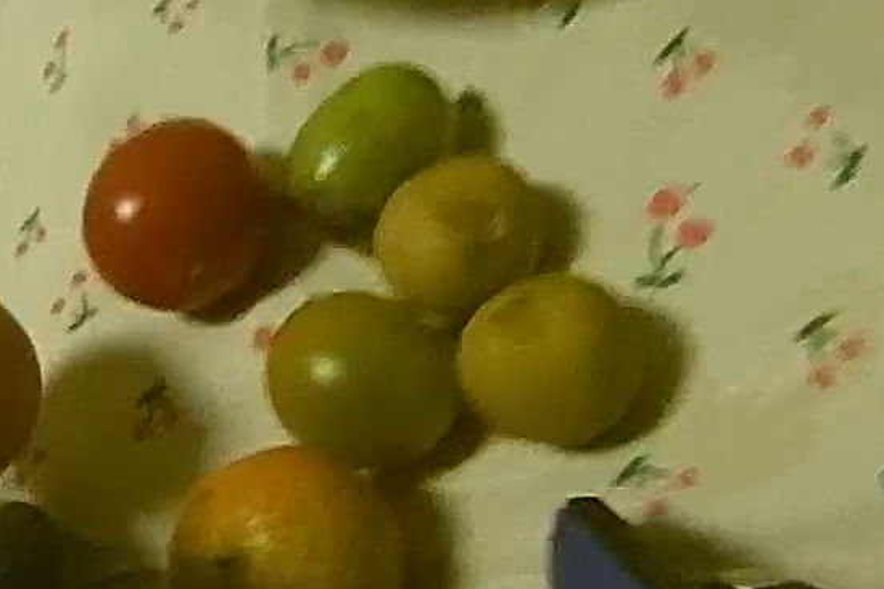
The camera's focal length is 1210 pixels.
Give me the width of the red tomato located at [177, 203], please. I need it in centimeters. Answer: I'd put it at 3.5 centimeters.
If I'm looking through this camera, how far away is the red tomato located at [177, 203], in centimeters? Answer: It's roughly 21.6 centimeters from the lens.
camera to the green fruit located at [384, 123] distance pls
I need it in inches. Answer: I'd say 8.3 inches.
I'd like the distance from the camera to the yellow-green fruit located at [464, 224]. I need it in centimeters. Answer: Roughly 19.1 centimeters.
